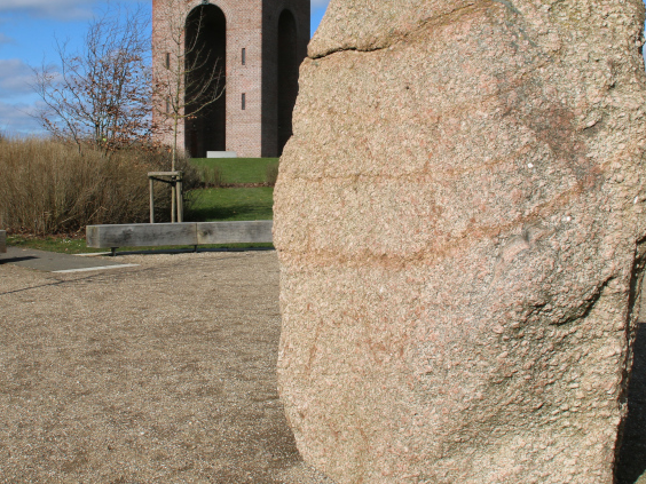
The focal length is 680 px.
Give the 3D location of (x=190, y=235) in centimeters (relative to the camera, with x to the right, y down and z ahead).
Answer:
(-213, -12, 1081)

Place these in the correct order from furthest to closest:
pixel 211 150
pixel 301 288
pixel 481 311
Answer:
pixel 211 150, pixel 301 288, pixel 481 311

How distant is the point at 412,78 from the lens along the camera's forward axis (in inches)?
105

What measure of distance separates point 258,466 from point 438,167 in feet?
5.32

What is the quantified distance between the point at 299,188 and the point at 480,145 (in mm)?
910

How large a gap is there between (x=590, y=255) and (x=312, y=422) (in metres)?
1.37

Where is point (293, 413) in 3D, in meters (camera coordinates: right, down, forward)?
(-0.13, 0.77, 3.11)

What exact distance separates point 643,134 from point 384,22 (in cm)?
109

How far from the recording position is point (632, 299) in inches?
99.3

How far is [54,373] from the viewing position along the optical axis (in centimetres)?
450

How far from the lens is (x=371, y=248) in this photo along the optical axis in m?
2.74

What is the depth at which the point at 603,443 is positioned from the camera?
2.56 metres

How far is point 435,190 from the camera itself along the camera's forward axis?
101 inches

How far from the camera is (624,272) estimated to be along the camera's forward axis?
2413mm

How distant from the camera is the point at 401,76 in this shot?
2704 mm

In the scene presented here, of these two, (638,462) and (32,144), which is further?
(32,144)

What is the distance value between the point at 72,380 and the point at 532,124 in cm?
331

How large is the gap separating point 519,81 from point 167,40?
3116 cm

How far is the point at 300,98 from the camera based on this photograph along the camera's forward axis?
317 cm

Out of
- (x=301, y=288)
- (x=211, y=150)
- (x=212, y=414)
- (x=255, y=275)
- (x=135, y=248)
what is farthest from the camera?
(x=211, y=150)

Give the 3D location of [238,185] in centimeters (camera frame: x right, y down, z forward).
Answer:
(-301, -202, 2404)

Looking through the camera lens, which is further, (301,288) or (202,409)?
(202,409)

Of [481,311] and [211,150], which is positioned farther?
[211,150]
